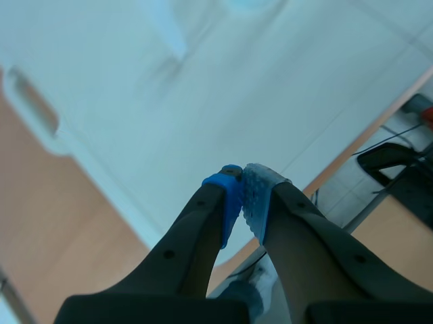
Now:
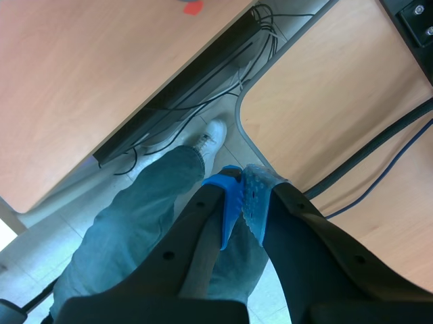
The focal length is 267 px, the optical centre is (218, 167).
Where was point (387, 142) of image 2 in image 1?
out of view
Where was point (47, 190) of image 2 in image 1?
out of view
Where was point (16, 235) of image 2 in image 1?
out of view
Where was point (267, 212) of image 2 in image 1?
on the gripper
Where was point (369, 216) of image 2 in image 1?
out of view
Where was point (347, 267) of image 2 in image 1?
on the gripper
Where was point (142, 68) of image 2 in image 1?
hidden
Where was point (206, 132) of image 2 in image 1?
[260, 265]
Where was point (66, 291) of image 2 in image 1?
out of view
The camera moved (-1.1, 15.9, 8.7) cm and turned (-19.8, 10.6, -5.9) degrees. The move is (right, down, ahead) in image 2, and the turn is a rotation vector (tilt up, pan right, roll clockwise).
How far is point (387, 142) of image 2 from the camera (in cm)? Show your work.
Same point in image 1: out of view, so can't triangulate
Estimated depth ≈ 37.9 cm
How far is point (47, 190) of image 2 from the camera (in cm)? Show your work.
Same point in image 1: out of view, so can't triangulate
Estimated depth ≈ 48.4 cm
